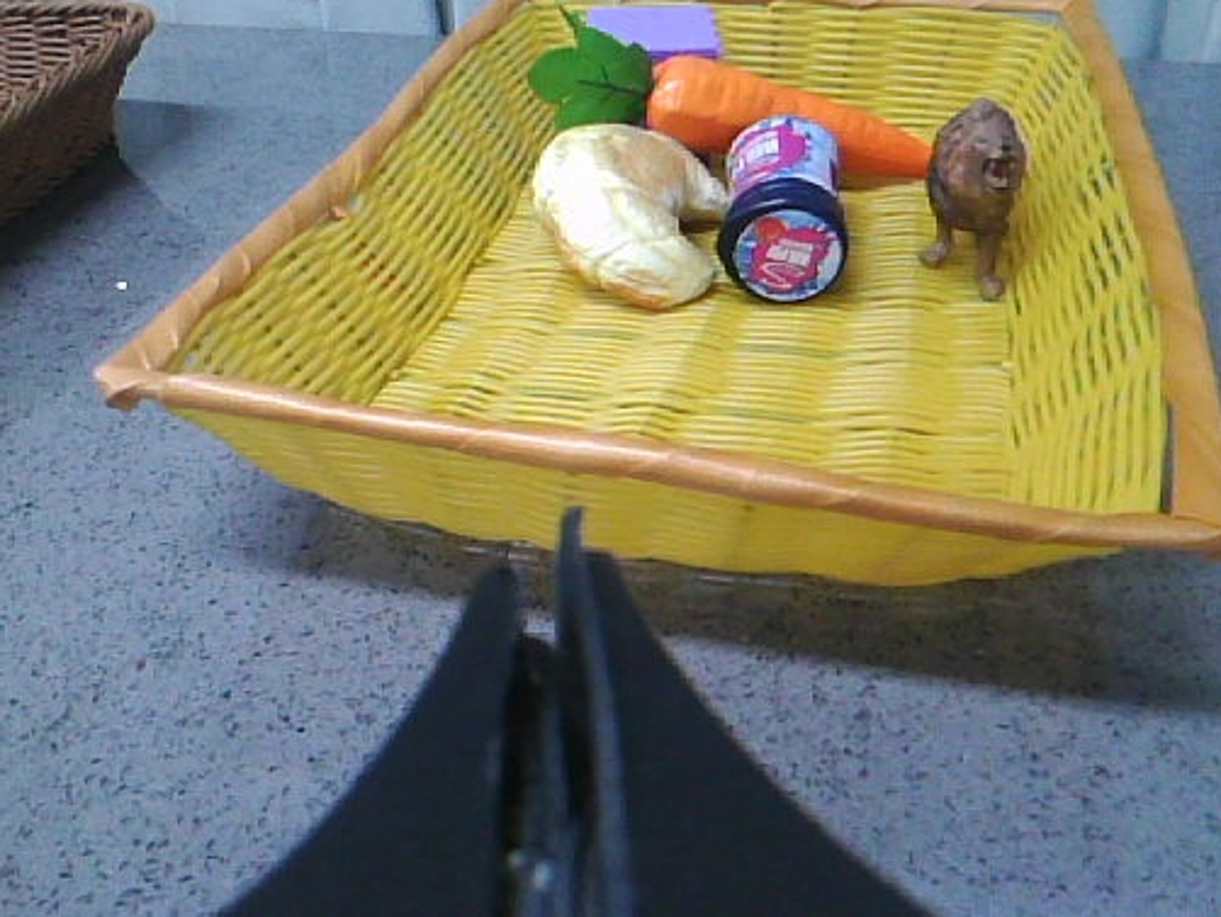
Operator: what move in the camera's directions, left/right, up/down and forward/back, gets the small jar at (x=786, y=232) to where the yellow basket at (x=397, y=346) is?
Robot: 146 mm left; 43 mm down; 5 mm back.
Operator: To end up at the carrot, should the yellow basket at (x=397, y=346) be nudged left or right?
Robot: Right.
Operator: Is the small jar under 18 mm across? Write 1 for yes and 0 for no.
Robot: 0
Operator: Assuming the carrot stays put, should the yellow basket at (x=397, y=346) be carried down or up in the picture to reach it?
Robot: Up.
